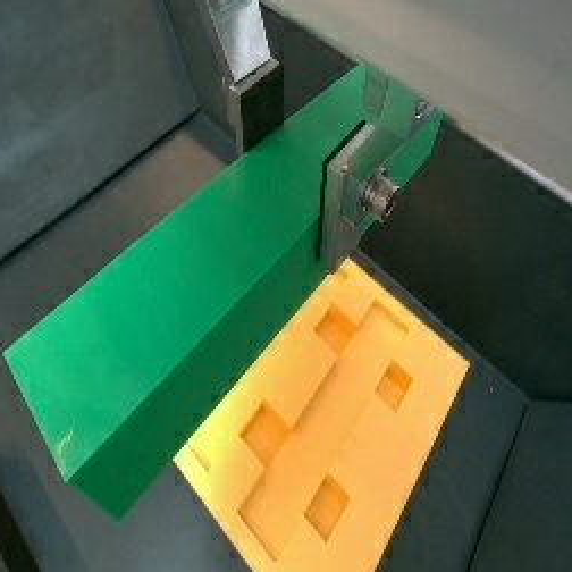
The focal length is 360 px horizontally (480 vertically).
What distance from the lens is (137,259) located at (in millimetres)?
107

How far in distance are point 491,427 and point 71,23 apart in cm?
62.3

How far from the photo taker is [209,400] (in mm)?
113

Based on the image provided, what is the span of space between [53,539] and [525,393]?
0.478 metres

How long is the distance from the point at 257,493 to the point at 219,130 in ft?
1.348

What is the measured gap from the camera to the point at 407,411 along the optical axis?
0.317 m

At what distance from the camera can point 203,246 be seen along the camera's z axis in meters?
0.112

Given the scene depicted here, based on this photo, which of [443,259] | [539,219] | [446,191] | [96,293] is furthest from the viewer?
[443,259]

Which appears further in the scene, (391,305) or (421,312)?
(421,312)

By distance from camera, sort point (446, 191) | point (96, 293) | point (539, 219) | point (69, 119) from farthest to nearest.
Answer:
point (69, 119) > point (446, 191) > point (539, 219) > point (96, 293)

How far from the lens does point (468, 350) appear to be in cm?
40.8

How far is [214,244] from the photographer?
11.3cm

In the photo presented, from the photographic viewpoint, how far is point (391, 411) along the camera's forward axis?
0.316 metres

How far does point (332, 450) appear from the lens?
1.009 ft

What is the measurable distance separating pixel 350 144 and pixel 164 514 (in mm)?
309

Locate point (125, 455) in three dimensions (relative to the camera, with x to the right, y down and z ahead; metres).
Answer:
(-0.042, 0.033, 0.092)

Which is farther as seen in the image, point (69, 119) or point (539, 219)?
point (69, 119)

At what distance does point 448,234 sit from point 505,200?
59mm

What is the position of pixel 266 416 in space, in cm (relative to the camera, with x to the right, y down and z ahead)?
(-1.8, 9.1, 32.7)

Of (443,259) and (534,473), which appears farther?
(443,259)

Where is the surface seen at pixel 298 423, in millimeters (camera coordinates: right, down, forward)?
(11, 92, 317)

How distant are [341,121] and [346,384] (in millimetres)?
227

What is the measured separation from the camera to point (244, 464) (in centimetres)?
29.0
